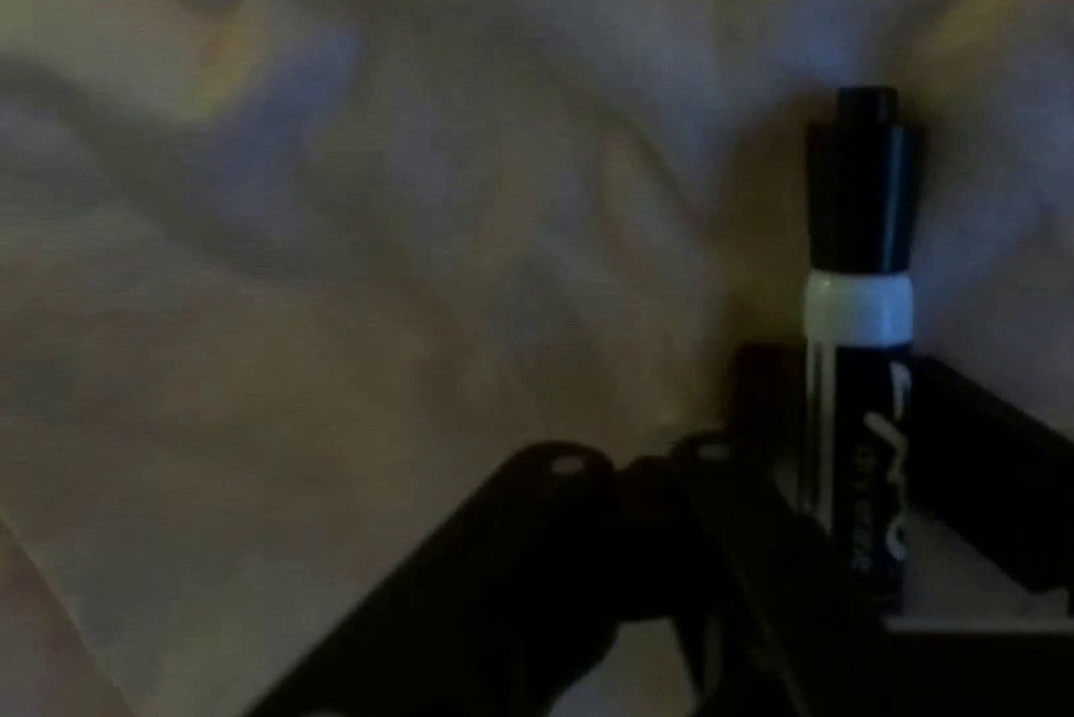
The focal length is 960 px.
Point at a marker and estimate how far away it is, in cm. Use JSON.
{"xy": [862, 146], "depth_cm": 14.3}
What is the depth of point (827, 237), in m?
0.149
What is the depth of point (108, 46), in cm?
19.2
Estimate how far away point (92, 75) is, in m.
0.192
